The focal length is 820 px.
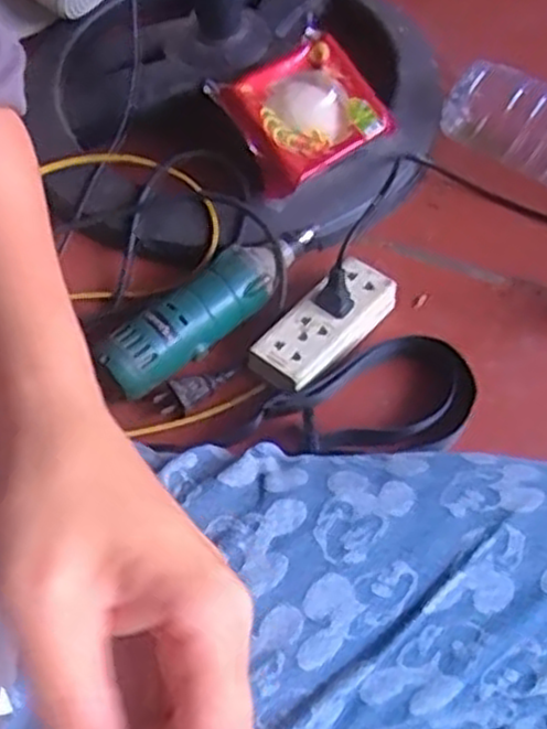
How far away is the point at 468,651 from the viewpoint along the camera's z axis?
0.364 metres

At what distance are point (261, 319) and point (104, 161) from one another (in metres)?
0.198

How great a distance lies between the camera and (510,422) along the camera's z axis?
24.20 inches

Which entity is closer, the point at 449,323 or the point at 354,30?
the point at 449,323

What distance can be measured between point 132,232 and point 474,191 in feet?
0.976

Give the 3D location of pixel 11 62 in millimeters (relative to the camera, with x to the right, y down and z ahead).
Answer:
(-109, -126, 344)

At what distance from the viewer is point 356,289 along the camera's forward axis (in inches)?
25.17

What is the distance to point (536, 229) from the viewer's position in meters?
0.706

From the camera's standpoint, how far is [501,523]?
0.388m

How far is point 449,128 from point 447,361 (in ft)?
0.847

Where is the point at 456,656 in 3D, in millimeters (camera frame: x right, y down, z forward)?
(82, 131, 363)

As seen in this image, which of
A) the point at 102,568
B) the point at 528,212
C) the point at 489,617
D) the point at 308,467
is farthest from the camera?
the point at 528,212

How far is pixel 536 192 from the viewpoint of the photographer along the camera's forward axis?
27.92 inches

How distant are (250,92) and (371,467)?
0.361 m

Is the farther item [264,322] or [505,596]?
[264,322]

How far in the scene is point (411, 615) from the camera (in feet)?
1.189

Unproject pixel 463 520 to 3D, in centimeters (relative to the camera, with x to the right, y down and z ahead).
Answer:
(9.0, 7.4, 38.9)

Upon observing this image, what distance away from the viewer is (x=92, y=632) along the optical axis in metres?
0.199

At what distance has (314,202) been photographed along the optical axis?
0.677 m

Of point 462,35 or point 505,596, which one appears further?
point 462,35

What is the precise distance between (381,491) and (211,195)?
353mm

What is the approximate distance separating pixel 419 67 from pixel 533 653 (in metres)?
0.559

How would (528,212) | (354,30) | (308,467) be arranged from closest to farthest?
1. (308,467)
2. (528,212)
3. (354,30)
